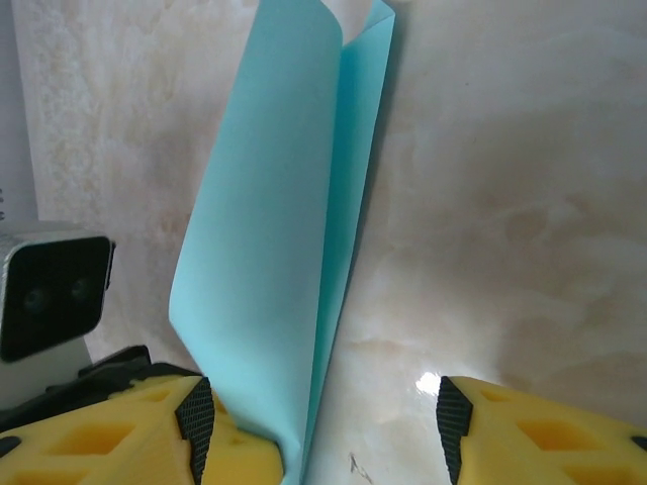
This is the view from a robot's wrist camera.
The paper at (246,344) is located 3.6 cm from the end effector's fingertips.
